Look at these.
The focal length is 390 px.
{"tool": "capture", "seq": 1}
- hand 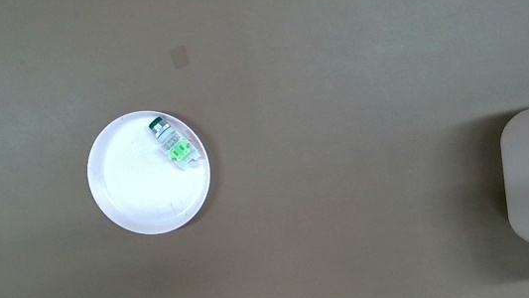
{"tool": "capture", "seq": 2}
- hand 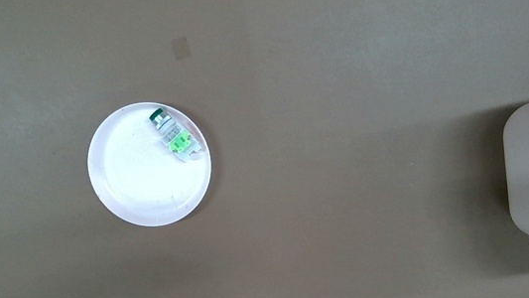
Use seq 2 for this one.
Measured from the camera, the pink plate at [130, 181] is 59.0 centimeters away.
